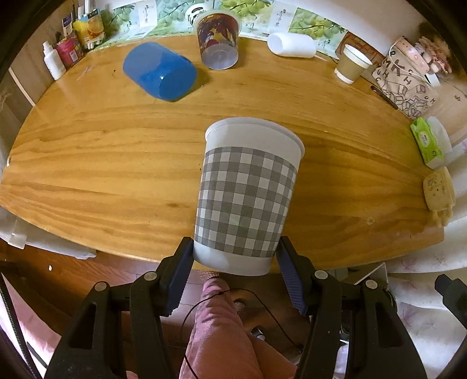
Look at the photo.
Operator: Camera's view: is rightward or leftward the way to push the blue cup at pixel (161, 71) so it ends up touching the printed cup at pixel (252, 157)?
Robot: rightward
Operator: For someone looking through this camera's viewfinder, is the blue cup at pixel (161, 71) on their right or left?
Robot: left
